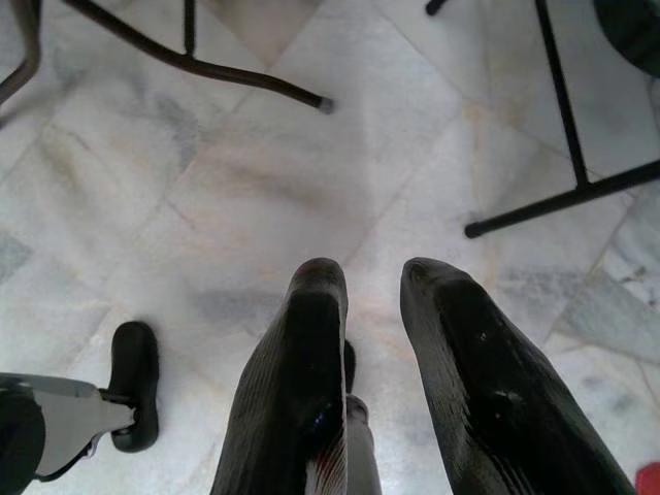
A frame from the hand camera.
Prompt: Camera distance of pixel (x=203, y=206)? Report lengths in cm. Round it.
Response: approx. 71 cm

Prompt: Pixel (x=222, y=376) is how far from the camera? Report lengths in cm. Round it.
Response: approx. 66 cm

Prompt: Range to pixel (x=557, y=348)? Report lengths in cm. Round it.
Response: approx. 66 cm

Prompt: Compute the depth of pixel (x=93, y=208) in camera coordinates. Report lengths in cm. Round it.
Response: approx. 73 cm

Prompt: distance pixel (x=93, y=208) and pixel (x=110, y=326)
Report lengths in cm. Round it.
Response: approx. 21 cm

Prompt: In this image, is pixel (x=315, y=206) over 100 cm away from the camera? True or false?
Response: false

Prompt: Pixel (x=658, y=400) — depth? Report lengths in cm. Round it.
Response: approx. 64 cm

